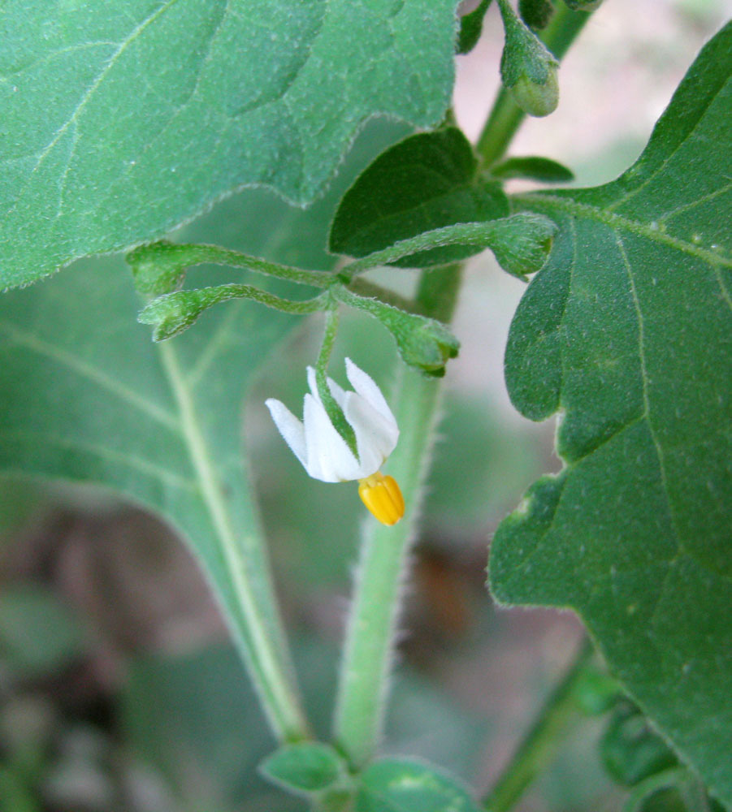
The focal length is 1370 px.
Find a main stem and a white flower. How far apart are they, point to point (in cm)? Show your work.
Main stem: pixel (390, 550), depth ~ 8.9 cm
White flower: pixel (327, 439), depth ~ 6.8 cm
Difference across the image ~ 0.8 cm
Depth difference = 8.9 - 6.8 = 2.1 cm
Straight-line distance = sqrt(difference across the image**2 + depth difference**2) = sqrt(0.8**2 + 2.1**2) = 2.2 cm
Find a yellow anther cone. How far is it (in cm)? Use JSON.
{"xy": [382, 498], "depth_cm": 7.1}
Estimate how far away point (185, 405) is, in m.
0.106
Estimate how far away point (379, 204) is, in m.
0.070
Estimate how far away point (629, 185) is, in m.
0.071
